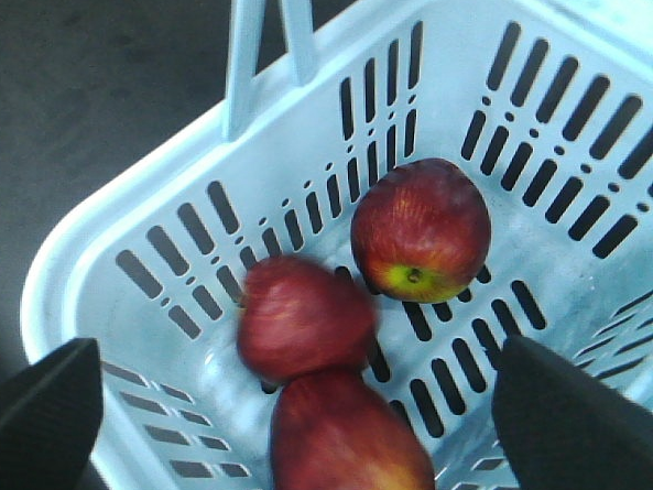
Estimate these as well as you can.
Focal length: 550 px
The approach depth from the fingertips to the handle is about 0.090 m.
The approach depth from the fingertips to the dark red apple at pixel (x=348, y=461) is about 0.078 m.
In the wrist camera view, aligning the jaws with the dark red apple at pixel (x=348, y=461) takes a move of 0.021 m to the right and 0.097 m down.
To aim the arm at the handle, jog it 0.019 m to the left and 0.066 m up.
